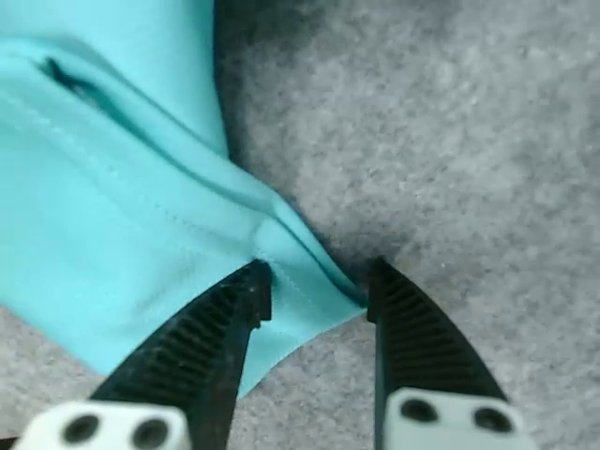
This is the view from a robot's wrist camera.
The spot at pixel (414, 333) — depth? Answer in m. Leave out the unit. 0.093
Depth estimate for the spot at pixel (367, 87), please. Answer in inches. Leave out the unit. 3.6
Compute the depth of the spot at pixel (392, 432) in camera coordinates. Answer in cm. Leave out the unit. 7.0
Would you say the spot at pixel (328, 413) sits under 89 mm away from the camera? Nope
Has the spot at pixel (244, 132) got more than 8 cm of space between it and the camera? Yep
